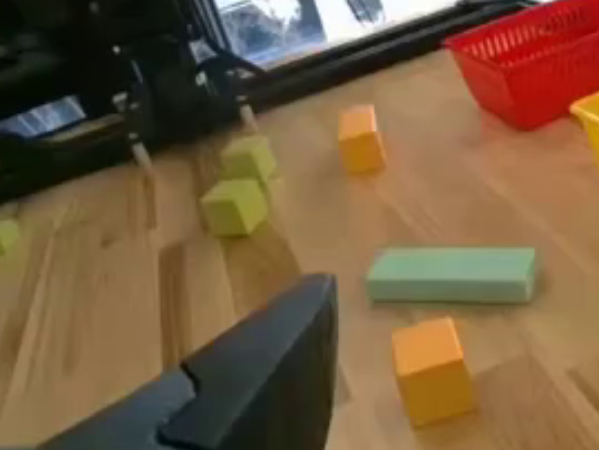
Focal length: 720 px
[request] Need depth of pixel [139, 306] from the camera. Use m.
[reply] 0.477 meters
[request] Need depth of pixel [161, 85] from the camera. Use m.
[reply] 0.704 meters
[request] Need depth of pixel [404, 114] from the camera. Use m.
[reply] 0.612 meters
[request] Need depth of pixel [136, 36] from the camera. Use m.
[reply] 0.672 meters
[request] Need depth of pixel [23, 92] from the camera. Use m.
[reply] 1.011 meters
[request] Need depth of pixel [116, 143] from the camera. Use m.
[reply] 0.728 meters
